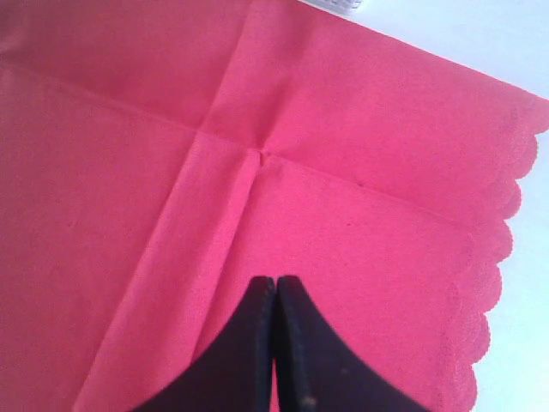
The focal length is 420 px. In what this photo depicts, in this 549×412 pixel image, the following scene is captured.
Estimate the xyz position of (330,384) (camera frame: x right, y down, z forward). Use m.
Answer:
(0.009, 0.031, 0.068)

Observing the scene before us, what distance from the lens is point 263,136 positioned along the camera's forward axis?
0.32m

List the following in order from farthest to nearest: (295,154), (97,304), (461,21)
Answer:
1. (461,21)
2. (295,154)
3. (97,304)

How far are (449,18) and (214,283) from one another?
0.952 feet

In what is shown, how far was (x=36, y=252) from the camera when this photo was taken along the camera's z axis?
0.28 metres

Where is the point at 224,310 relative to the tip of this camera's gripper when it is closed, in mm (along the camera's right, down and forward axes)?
(-34, 48, 165)

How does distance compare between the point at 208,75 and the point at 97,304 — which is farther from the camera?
the point at 208,75

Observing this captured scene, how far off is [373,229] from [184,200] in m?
0.14

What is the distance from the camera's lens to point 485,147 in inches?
13.10

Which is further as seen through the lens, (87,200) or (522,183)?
(522,183)

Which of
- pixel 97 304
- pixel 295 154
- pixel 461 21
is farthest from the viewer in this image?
pixel 461 21

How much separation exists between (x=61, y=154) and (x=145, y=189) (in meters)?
0.06

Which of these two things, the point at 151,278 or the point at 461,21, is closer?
the point at 151,278

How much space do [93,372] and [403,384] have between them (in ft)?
0.66

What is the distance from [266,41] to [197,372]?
299mm

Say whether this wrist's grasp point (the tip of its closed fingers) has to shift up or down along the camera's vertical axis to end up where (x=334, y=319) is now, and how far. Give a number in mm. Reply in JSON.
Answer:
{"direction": "down", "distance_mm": 56}

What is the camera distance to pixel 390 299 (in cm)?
30.0

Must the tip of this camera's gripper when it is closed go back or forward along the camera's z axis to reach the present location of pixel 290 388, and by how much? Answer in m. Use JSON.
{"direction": "back", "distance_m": 0.043}

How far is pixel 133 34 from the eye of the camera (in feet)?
1.06

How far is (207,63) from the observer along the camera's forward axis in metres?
0.33

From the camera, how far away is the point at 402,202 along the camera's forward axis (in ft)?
1.04

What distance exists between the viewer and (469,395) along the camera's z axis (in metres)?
0.29

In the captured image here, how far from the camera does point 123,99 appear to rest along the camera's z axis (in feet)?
1.02

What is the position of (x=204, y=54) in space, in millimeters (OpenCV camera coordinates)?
(-52, -104, 327)

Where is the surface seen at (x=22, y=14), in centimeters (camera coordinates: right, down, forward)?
(-18.6, -13.0, 31.7)

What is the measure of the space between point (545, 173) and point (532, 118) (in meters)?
0.04

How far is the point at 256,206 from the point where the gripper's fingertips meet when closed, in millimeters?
185
